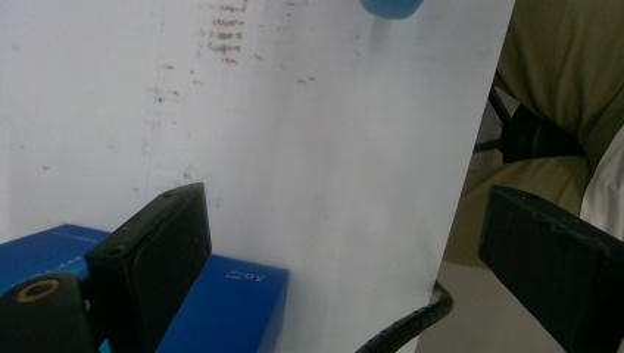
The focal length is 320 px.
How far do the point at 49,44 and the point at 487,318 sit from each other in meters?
0.788

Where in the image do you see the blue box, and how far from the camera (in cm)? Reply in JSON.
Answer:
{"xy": [221, 302], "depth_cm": 25.1}

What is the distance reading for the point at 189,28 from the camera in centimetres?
29.1

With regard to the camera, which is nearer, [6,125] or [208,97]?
[208,97]

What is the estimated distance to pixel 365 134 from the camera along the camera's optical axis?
0.289 m

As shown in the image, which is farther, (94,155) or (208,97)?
(94,155)

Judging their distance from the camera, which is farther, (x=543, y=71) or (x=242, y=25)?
(x=543, y=71)

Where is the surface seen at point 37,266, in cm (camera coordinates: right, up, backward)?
(-21.7, -7.1, -25.0)

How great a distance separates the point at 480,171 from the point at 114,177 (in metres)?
0.453

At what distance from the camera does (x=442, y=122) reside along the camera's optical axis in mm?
281

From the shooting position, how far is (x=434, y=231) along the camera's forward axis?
0.298 meters

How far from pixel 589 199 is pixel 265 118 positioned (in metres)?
0.378

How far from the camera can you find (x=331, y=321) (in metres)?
0.323

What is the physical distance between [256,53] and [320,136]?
94mm

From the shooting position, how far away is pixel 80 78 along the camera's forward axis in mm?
310

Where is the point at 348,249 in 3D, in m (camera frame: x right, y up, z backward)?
(0.034, -0.069, -0.309)

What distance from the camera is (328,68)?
283 millimetres

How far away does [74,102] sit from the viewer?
315mm
